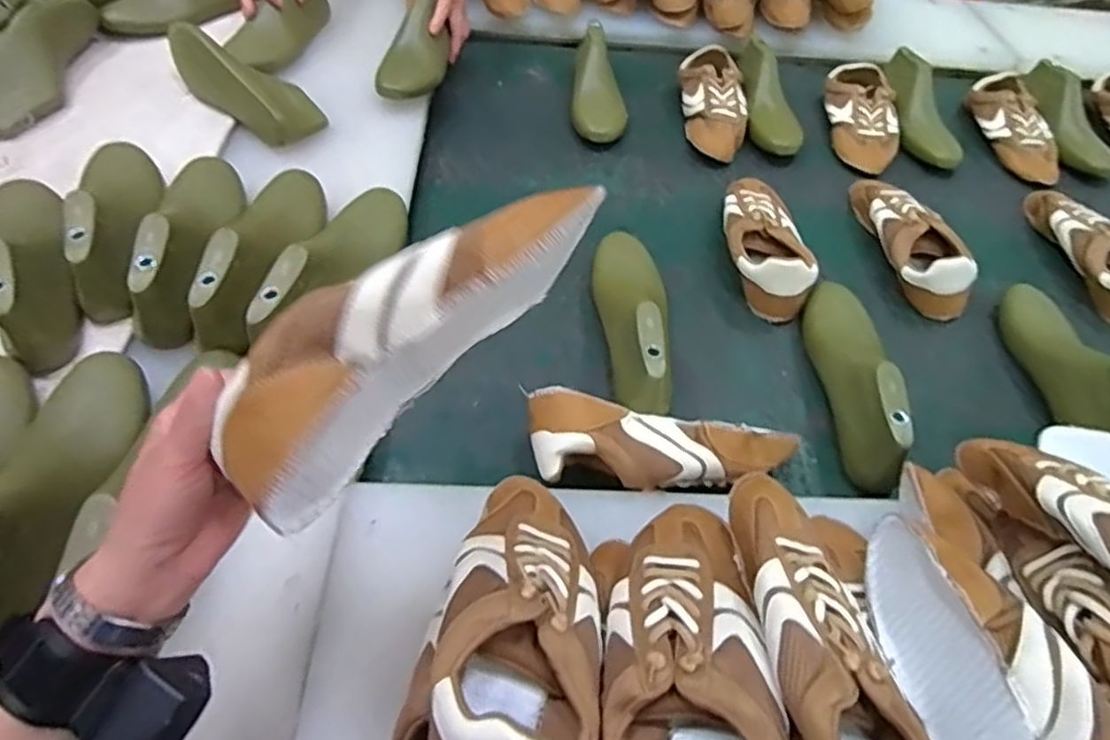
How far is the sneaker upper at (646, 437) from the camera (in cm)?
62.1
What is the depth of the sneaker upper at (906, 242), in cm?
88.3
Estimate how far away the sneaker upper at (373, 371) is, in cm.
36.3
